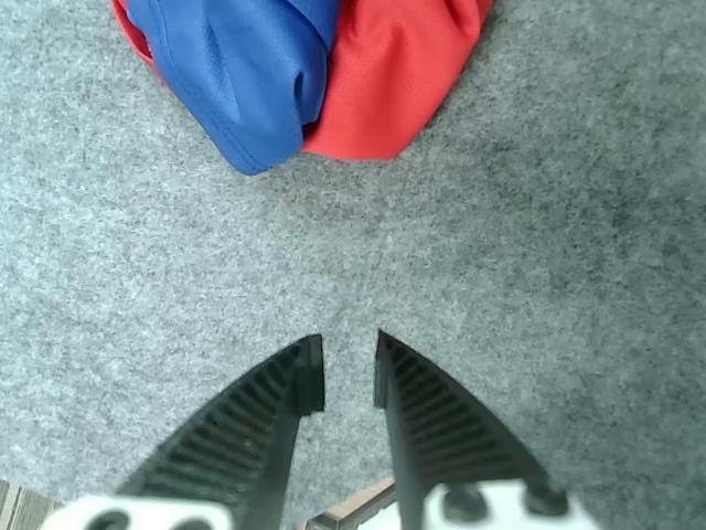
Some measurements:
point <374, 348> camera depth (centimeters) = 23.1
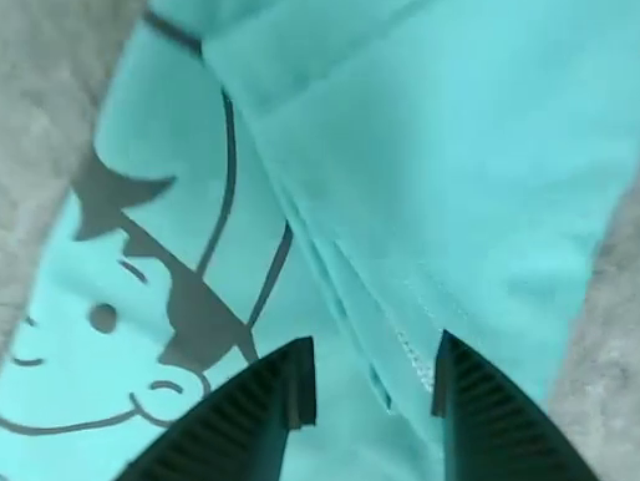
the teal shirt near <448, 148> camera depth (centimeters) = 15.7
